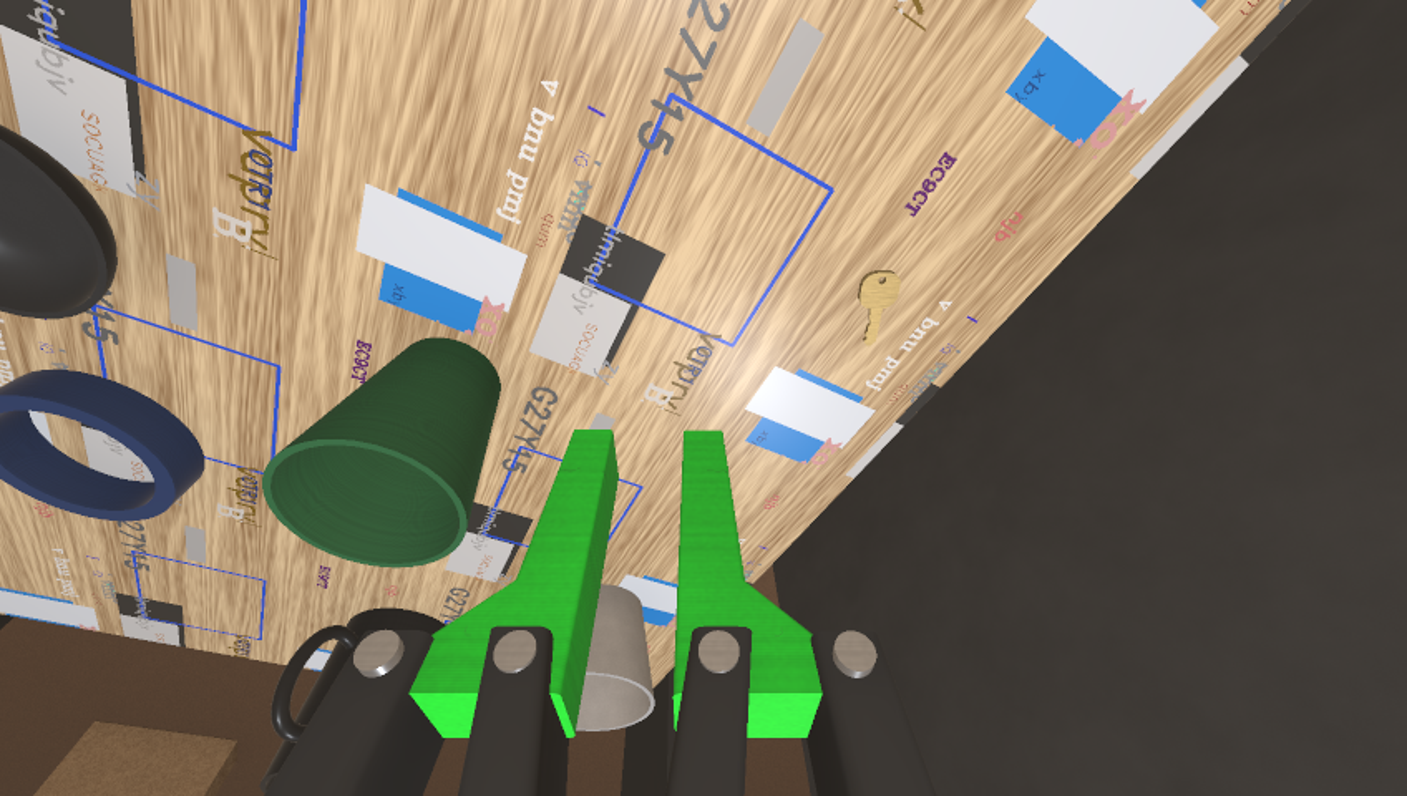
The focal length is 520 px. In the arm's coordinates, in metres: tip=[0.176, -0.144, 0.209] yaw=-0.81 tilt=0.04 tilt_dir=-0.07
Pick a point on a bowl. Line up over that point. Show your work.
Bowl: pixel (48, 236)
Going straight down, the gripper lands at: (668, 190)
Offset right in the picture ≈ -0.280 m
Offset up in the picture ≈ -0.020 m
Picture right, in the arm's axes = (cos(yaw), sin(yaw)) = (cos(-0.81), sin(-0.81)) = (0.689, -0.724)
Picture up, in the arm's axes = (-sin(yaw), cos(yaw)) = (0.724, 0.689)
Move = offset right · picture right + offset up · picture up = -0.280 · (0.689, -0.724) + (-0.020) · (0.724, 0.689) = (-0.207, 0.189) m
Target = tip + move = (0.176, -0.144) + (-0.207, 0.189) = (-0.031, 0.045) m
Length of the move = √((-0.207)² + 0.189²) = 0.280 m
Already lined up (within 0.02 m)? 0.280 ≥ 0.02, so no
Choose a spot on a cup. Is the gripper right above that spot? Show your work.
Cup: pixel (382, 491)
Going straight down, the gripper lands at: (668, 190)
Offset right in the picture ≈ -0.144 m
Offset up in the picture ≈ -0.128 m
Picture right, in the arm's axes = (cos(yaw), sin(yaw)) = (cos(-0.81), sin(-0.81)) = (0.689, -0.724)
Picture up, in the arm's axes = (-sin(yaw), cos(yaw)) = (0.724, 0.689)
Move = offset right · picture right + offset up · picture up = -0.144 · (0.689, -0.724) + (-0.128) · (0.724, 0.689) = (-0.192, 0.016) m
Target = tip + move = (0.176, -0.144) + (-0.192, 0.016) = (-0.016, -0.128) m
Length of the move = √((-0.192)² + 0.016²) = 0.193 m
Lined up (within 0.02 m)? 0.193 ≥ 0.02, so no
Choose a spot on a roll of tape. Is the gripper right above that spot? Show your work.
Roll of tape: pixel (110, 415)
Going straight down, the gripper lands at: (668, 190)
Offset right in the picture ≈ -0.296 m
Offset up in the picture ≈ -0.110 m
Picture right, in the arm's axes = (cos(yaw), sin(yaw)) = (cos(-0.81), sin(-0.81)) = (0.689, -0.724)
Picture up, in the arm's axes = (-sin(yaw), cos(yaw)) = (0.724, 0.689)
Move = offset right · picture right + offset up · picture up = -0.296 · (0.689, -0.724) + (-0.110) · (0.724, 0.689) = (-0.284, 0.139) m
Target = tip + move = (0.176, -0.144) + (-0.284, 0.139) = (-0.108, -0.005) m
Length of the move = √((-0.284)² + 0.139²) = 0.316 m
Lined up (within 0.02 m)? 0.316 ≥ 0.02, so no
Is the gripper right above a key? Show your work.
Key: pixel (876, 299)
Going straight down, the gripper lands at: (668, 190)
Offset right in the picture ≈ 0.107 m
Offset up in the picture ≈ -0.053 m
Picture right, in the arm's axes = (cos(yaw), sin(yaw)) = (cos(-0.81), sin(-0.81)) = (0.689, -0.724)
Picture up, in the arm's axes = (-sin(yaw), cos(yaw)) = (0.724, 0.689)
Move = offset right · picture right + offset up · picture up = 0.107 · (0.689, -0.724) + (-0.053) · (0.724, 0.689) = (0.035, -0.114) m
Target = tip + move = (0.176, -0.144) + (0.035, -0.114) = (0.211, -0.258) m
Length of the move = √(0.035² + (-0.114)²) = 0.119 m
Lined up (within 0.02 m)? 0.119 ≥ 0.02, so no
